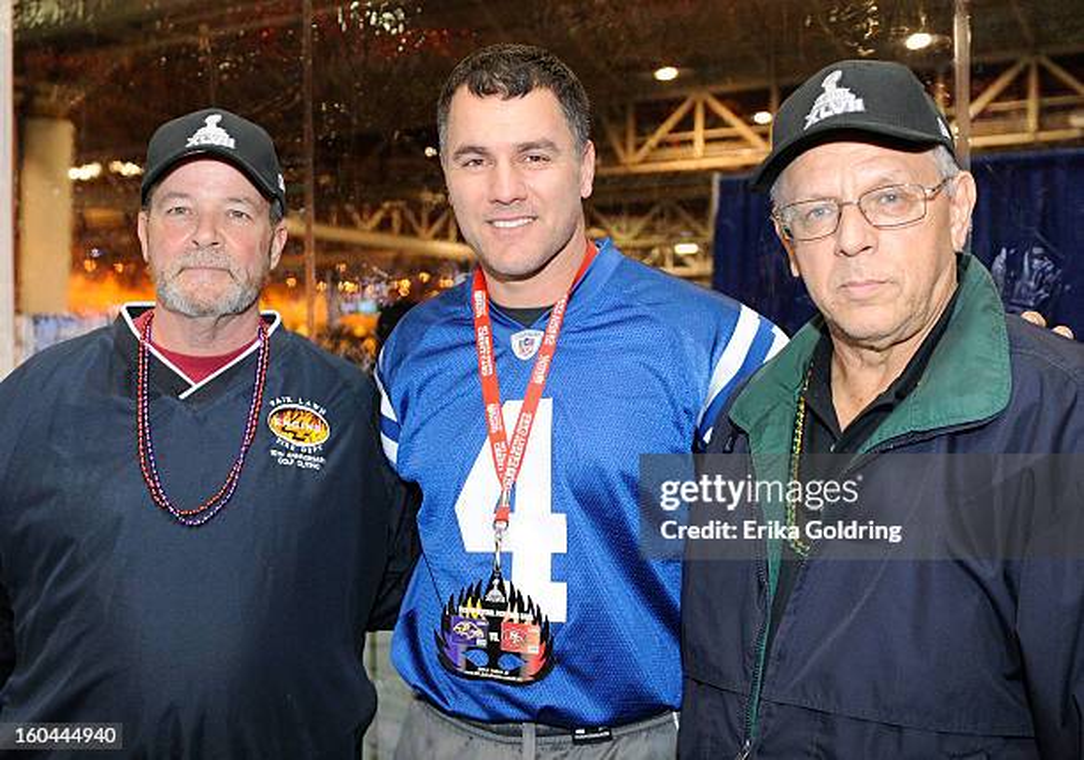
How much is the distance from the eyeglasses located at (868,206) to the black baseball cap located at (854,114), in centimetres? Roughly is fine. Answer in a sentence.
The segment joining the eyeglasses located at (868,206) and the black baseball cap located at (854,114) has a length of 9 centimetres.
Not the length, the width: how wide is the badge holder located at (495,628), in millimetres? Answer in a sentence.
To grasp the badge holder located at (495,628), the gripper must open about 118 millimetres.
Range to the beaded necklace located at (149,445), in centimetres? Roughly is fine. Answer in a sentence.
The depth of the beaded necklace located at (149,445) is 184 centimetres.
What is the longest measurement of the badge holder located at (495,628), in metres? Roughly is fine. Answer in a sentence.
The longest side of the badge holder located at (495,628) is approximately 0.19 metres.
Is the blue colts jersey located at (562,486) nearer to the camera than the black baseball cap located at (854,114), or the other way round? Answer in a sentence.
Comparing the black baseball cap located at (854,114) and the blue colts jersey located at (562,486), the smaller distance from the camera belongs to the black baseball cap.
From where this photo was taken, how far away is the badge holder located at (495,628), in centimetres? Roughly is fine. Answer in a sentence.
Measured from the camera, the badge holder located at (495,628) is 174 centimetres away.
